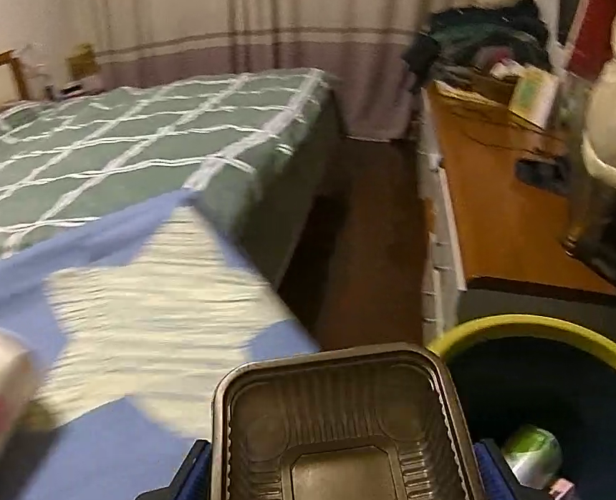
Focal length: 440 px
Given pixel (127,58) and pixel (493,288), return the one closer to the camera. Answer: I'd say pixel (493,288).
Pixel (250,38) and pixel (175,453): which is further from the camera? Answer: Pixel (250,38) lies farther out.
I need to know which of pixel (111,28) and pixel (316,282) is farther from the camera. Answer: Pixel (111,28), I'd say.
I'm wondering how far pixel (493,288) is from pixel (111,28). Answer: Roughly 3.26m.
How far into the scene is pixel (187,395), counting from the camera? Answer: Somewhere near 0.23m.
How far is it from pixel (250,38) over to pixel (316,282)? Answer: I get 1.92m.
